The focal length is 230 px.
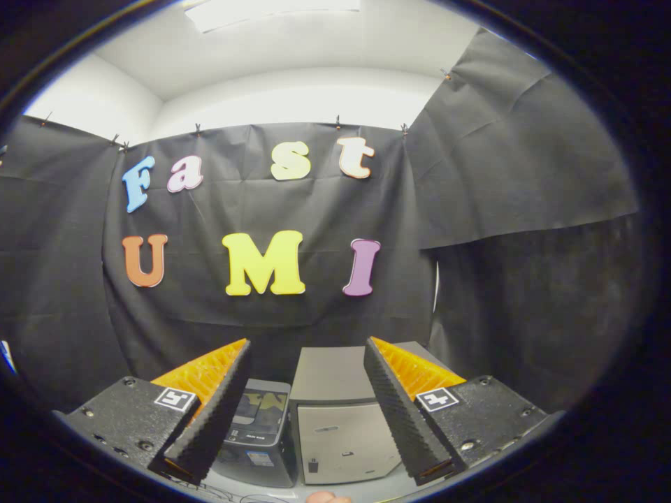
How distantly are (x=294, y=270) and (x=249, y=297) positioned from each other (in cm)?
25.0

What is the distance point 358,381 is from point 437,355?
0.664m

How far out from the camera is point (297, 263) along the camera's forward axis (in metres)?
0.958

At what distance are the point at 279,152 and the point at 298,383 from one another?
1078 mm

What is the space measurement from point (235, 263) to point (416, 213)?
2.862 ft

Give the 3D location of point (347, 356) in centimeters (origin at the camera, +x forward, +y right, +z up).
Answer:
(58.4, 4.2, -34.7)

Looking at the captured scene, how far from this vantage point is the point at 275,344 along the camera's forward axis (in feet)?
3.095

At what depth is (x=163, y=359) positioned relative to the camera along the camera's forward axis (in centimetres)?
83.2

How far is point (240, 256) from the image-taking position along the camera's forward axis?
923 millimetres

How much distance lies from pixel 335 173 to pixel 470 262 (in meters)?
0.742

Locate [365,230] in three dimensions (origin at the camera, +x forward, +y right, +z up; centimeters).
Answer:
(100.3, 13.4, 10.6)

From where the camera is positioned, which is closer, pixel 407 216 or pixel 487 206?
pixel 487 206

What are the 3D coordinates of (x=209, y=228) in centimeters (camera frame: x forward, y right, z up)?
(90.9, -57.2, 12.2)

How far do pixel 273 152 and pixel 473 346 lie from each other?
52.81 inches

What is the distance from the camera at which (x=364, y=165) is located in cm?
103.1

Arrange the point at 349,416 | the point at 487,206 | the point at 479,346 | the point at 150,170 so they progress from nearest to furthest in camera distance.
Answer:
1. the point at 349,416
2. the point at 487,206
3. the point at 479,346
4. the point at 150,170

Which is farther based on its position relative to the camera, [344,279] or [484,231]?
[344,279]

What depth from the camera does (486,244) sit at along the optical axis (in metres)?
0.699

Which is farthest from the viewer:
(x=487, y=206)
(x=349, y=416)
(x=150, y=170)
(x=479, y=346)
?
(x=150, y=170)

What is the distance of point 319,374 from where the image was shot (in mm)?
480

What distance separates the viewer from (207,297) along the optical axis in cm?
89.6

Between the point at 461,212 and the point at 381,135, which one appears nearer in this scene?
the point at 461,212

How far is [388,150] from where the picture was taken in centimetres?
105.3
